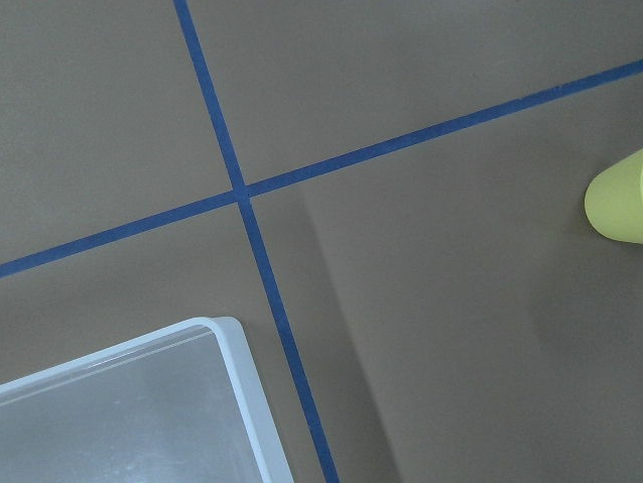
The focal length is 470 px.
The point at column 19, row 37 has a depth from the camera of thirty-seven centimetres.
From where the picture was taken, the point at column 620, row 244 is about thirty-seven centimetres away.
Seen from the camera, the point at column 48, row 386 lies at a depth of thirty-six centimetres.
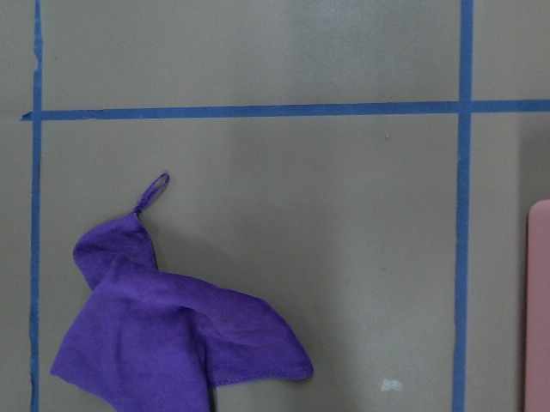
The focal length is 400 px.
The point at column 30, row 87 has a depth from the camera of forty centimetres.
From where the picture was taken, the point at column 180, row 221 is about thirty-seven centimetres away.
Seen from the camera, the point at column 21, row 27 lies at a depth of forty centimetres.
